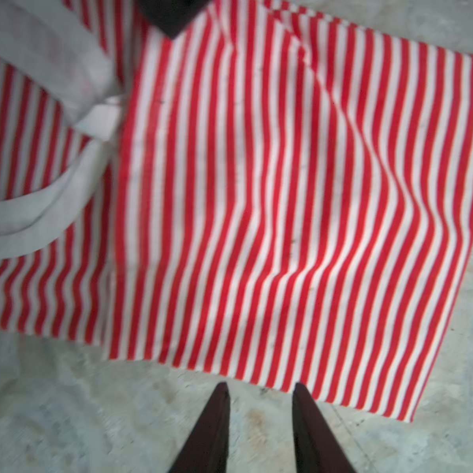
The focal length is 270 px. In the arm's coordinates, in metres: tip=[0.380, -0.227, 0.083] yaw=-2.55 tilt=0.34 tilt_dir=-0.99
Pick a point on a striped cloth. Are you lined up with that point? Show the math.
Striped cloth: pixel (261, 255)
Spot straight below the gripper: (261, 313)
Gap right in the picture ≈ 0.001 m
Gap up in the picture ≈ 0.035 m
Picture right, in the arm's axes = (cos(yaw), sin(yaw)) = (cos(-2.55), sin(-2.55)) = (-0.830, -0.558)
Picture up, in the arm's axes = (-sin(yaw), cos(yaw)) = (0.558, -0.830)
Move = gap right × picture right + gap up × picture up = 0.001 × (-0.830, -0.558) + 0.035 × (0.558, -0.830) = (0.019, -0.030) m
Goal = tip + move = (0.380, -0.227) + (0.019, -0.030) = (0.399, -0.257) m
Distance to move = √(0.019² + (-0.030)²) = 0.036 m
Lined up (within 0.02 m)? 0.036 ≥ 0.02, so no
